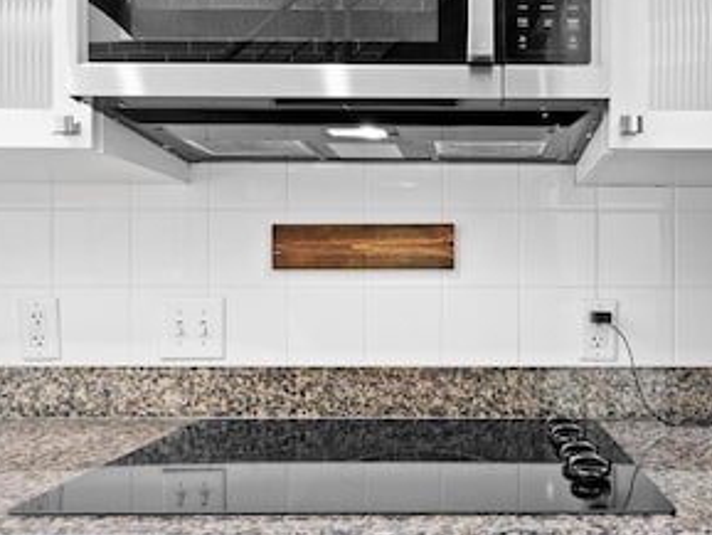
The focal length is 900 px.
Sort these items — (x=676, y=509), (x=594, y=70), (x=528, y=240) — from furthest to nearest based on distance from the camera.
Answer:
(x=528, y=240) → (x=594, y=70) → (x=676, y=509)

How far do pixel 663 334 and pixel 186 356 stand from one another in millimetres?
899

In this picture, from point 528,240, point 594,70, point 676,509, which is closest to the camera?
point 676,509

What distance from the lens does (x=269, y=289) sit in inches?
68.4

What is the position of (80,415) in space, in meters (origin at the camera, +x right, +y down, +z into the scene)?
(-0.50, 0.28, 1.76)

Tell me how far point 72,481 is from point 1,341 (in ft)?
2.20

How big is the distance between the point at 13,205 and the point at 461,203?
32.9 inches

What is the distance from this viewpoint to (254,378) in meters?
1.72

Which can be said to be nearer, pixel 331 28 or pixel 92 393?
pixel 331 28

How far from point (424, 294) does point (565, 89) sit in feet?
1.93

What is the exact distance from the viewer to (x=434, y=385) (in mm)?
1678

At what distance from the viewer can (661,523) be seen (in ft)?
3.01

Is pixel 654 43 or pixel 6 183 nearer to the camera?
pixel 654 43

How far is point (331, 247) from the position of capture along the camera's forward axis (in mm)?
1716

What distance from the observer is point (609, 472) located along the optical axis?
3.61ft

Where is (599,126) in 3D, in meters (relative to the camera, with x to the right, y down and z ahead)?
(0.37, -0.21, 1.33)

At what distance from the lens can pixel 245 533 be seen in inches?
37.9

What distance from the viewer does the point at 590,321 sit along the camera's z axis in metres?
1.64

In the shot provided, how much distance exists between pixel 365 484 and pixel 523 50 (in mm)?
619

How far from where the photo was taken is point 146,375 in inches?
68.8

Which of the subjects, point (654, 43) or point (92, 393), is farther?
point (92, 393)

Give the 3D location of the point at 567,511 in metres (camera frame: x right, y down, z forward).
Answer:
(0.24, 0.27, 0.97)

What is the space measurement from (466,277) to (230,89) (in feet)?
2.02
